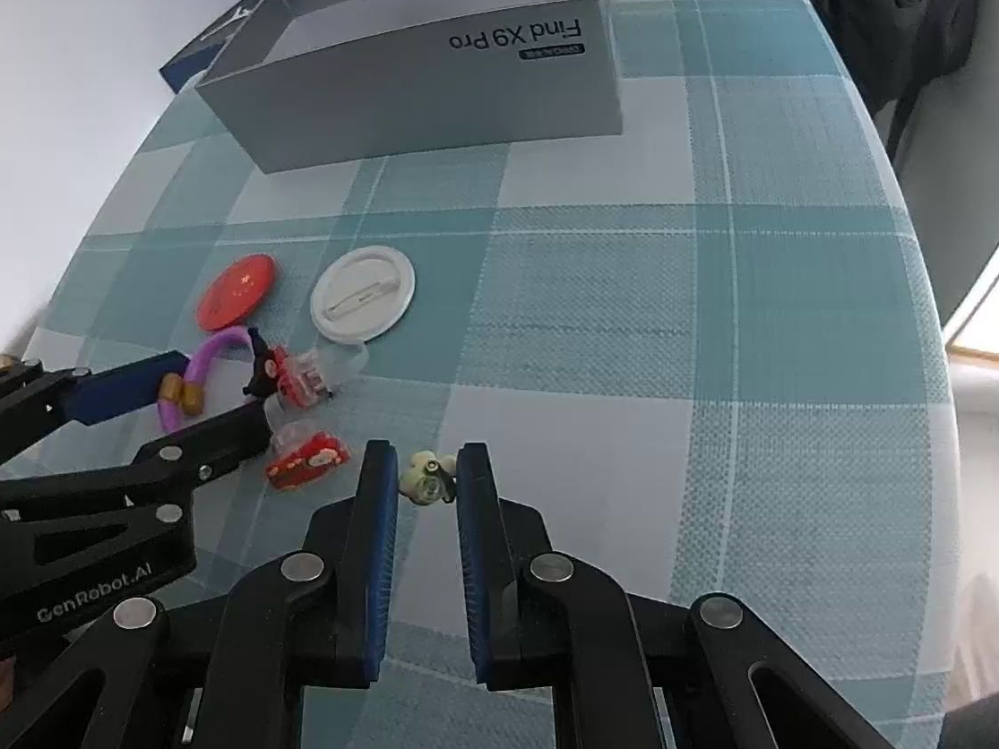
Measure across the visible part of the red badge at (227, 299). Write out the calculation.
Physical size ~ 4.3 cm
Edge pixels: (200, 327), (271, 256)
Size in the image = sqrt((271 - 200)**2 + (327 - 256)**2) = 100 px
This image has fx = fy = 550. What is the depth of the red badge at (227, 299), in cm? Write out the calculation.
Depth = focal length * physical size / size in the image = 550 * 4.3 / 100 = 23.6 cm
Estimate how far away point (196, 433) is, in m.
0.16
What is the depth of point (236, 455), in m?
0.17
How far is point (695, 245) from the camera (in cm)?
16.7
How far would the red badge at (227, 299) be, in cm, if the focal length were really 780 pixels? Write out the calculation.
Depth = focal length * physical size / size in the image = 780 * 4.3 / 100 = 33.5 cm
